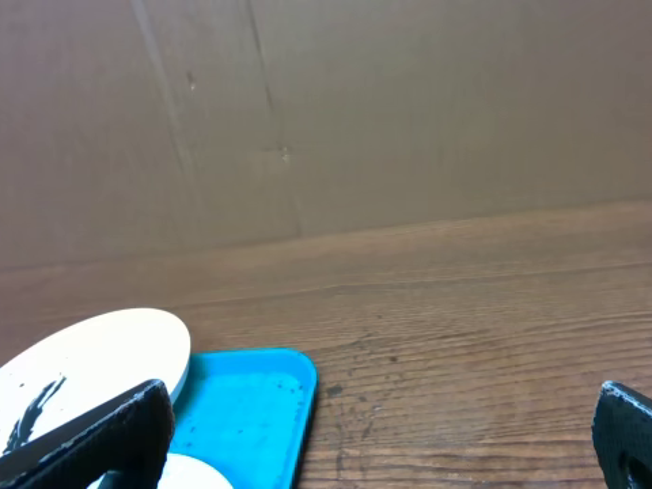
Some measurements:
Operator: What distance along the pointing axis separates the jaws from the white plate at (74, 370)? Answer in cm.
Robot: Approximately 24.1 centimetres.
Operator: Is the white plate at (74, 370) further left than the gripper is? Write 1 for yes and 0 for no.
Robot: 1
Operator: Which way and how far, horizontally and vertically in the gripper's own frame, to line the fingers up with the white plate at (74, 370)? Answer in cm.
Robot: Left: 28.2 centimetres and down: 20.0 centimetres.
